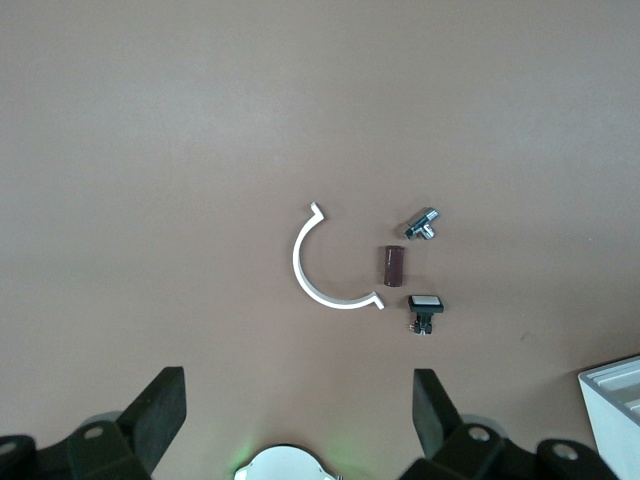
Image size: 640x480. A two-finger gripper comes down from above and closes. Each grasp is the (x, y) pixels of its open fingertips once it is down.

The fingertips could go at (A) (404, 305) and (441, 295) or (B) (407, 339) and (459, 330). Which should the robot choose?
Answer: A

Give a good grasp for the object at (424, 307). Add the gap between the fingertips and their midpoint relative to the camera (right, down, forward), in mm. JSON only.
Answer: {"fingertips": [[402, 310], [446, 302]], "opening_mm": 71, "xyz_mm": [164, 100, 627]}

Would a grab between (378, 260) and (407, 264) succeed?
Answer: Yes

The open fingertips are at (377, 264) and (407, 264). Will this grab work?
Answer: Yes

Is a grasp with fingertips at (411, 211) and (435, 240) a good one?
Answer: Yes

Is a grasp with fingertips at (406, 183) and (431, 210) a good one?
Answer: No

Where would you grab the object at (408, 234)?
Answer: [[411, 213], [435, 239]]

